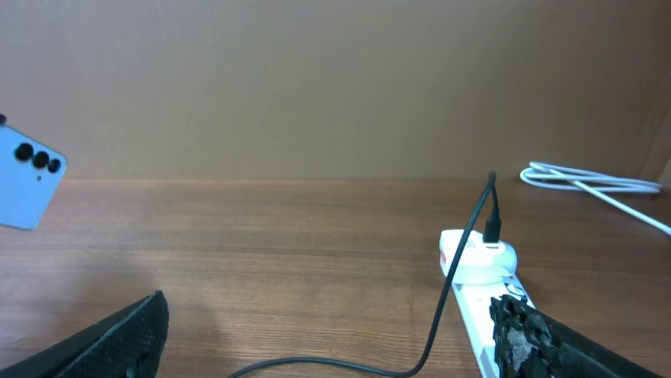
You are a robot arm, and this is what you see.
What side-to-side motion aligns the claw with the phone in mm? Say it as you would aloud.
Left: two hundred forty-three millimetres.

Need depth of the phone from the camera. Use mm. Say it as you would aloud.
Two hundred seventy-three millimetres.

